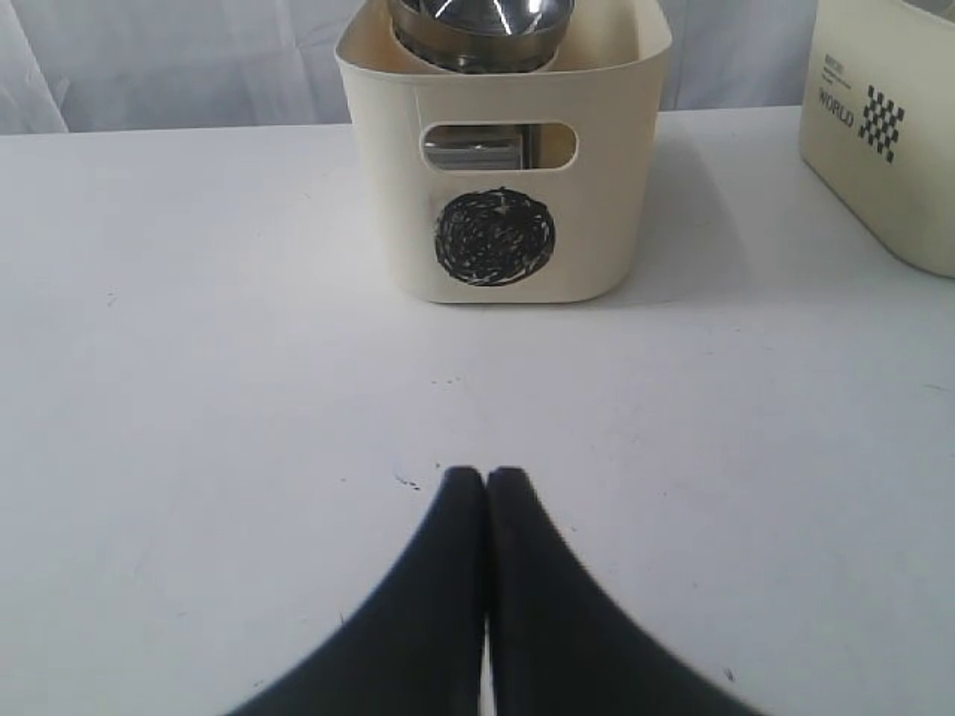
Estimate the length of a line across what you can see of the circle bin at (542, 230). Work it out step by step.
Actual span ≈ 15.6 cm
Edges: (360, 151), (651, 151)
Span in the image = 651 - 360 = 291 px
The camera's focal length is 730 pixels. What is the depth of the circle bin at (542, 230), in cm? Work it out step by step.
Depth = focal length * actual span / span in the image = 730 * 15.6 / 291 = 39.1 cm
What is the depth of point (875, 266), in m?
0.46
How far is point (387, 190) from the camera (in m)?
0.40
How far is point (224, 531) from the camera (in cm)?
31.0
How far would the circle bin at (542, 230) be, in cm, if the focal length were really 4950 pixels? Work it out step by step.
Depth = focal length * actual span / span in the image = 4950 * 15.6 / 291 = 265.4 cm
